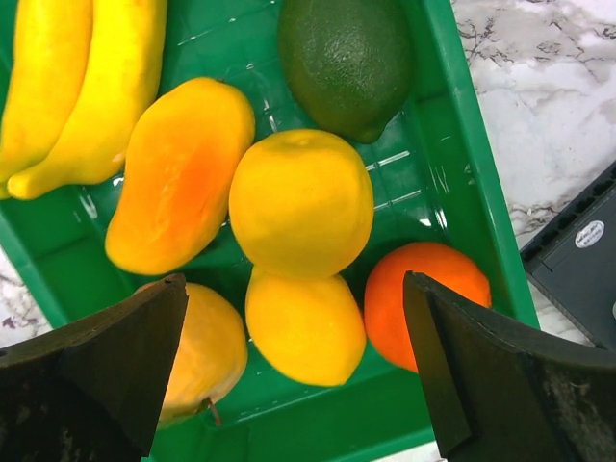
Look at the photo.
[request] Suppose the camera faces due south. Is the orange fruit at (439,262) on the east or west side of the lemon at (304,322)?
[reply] west
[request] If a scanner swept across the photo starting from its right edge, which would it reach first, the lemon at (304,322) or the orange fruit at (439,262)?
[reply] the orange fruit
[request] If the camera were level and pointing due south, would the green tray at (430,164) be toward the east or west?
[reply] west
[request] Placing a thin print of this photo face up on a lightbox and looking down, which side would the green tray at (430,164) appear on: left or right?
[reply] right
